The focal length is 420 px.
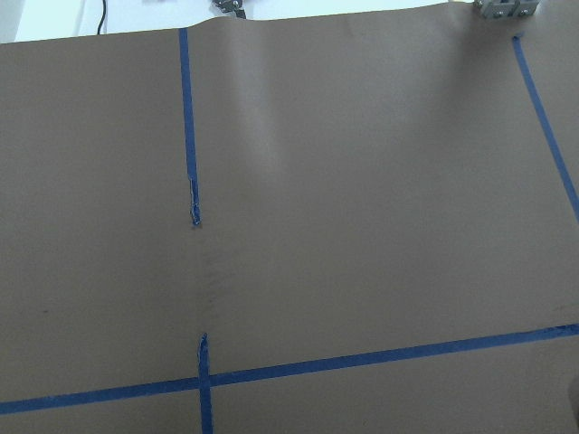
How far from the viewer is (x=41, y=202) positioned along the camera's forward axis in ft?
1.421

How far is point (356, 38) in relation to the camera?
51.0cm

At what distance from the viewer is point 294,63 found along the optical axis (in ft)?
1.630

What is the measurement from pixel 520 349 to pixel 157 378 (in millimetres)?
337

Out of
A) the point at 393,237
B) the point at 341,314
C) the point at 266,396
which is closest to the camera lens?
the point at 266,396

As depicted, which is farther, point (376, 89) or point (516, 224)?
point (376, 89)

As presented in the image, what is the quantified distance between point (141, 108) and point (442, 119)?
1.113ft

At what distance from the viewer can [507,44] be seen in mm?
511

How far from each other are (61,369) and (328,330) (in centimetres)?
24.7

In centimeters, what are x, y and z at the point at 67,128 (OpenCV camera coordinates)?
(-24.5, -10.0, 46.3)

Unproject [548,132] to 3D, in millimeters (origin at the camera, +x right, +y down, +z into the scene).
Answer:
(291, -98, 472)

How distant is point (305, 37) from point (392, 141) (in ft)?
0.558

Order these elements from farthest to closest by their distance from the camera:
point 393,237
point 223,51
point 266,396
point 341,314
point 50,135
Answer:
point 223,51
point 50,135
point 393,237
point 341,314
point 266,396

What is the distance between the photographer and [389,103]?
48.1cm

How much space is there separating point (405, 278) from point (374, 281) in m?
0.032

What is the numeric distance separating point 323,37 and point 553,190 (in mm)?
312

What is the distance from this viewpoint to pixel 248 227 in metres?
0.429

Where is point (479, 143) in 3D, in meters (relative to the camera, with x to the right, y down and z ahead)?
(0.210, -0.084, 0.466)

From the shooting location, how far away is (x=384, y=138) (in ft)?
1.527

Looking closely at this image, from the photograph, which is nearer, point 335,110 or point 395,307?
point 395,307

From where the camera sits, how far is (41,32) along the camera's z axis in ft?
2.008

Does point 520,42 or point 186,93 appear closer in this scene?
point 186,93

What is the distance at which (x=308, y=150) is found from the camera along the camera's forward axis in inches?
18.08
